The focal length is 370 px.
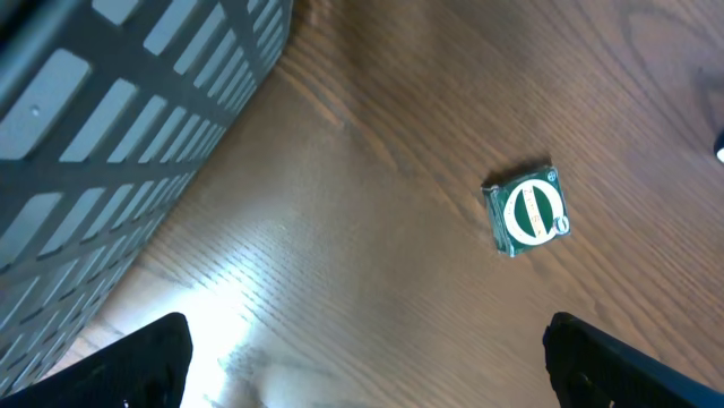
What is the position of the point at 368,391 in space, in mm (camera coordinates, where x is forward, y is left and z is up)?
(333, -3, -170)

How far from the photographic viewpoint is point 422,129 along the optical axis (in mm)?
325

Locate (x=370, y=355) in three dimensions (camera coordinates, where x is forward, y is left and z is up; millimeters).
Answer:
(331, -5, -136)

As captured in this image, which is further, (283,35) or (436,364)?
(436,364)

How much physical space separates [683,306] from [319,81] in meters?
0.426

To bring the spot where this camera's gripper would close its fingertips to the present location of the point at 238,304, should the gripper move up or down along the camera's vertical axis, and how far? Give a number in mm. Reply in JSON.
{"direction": "down", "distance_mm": 51}

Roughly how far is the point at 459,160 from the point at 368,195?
89mm

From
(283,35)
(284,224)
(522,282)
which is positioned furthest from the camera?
(522,282)

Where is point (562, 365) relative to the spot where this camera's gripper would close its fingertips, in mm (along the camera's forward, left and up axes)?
(-12, -46, -3)

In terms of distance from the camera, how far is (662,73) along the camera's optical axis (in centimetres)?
35.4

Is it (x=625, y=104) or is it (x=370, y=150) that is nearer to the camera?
(x=370, y=150)

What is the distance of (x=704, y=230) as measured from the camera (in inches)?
14.63

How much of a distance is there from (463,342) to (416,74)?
0.815 feet

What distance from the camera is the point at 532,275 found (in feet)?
1.142

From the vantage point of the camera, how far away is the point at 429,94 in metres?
0.324

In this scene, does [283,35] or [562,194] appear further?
[562,194]

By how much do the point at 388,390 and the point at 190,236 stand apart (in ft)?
0.729

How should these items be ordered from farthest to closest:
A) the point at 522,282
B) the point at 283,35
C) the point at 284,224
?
the point at 522,282, the point at 284,224, the point at 283,35

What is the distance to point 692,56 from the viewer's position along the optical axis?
35.7 cm

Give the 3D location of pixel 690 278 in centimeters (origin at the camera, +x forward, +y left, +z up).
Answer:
(37.3, -33.4, -7.5)

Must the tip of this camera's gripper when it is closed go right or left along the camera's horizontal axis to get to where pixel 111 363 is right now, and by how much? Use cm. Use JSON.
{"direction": "left", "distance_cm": 4.8}

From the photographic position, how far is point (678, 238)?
0.368 m

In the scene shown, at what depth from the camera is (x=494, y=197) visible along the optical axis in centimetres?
31.7

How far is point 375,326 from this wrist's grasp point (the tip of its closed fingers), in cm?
24.7

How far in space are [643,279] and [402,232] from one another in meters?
0.254

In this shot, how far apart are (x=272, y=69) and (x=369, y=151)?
105 millimetres

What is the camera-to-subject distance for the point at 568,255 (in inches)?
13.86
